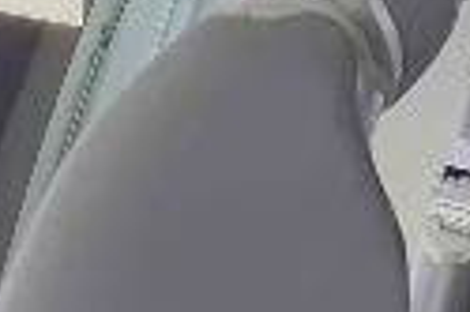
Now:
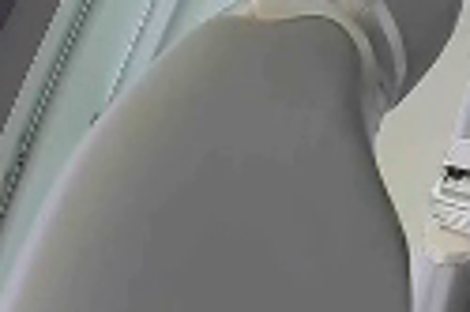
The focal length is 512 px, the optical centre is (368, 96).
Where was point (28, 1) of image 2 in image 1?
[18, 124]
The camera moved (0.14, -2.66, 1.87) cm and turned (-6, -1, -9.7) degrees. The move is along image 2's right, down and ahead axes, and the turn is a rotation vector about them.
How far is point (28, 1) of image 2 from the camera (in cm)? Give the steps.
Match in image 1: (18, 124)
Lens distortion: too large to triangulate
Depth by eye ≈ 154.4 cm
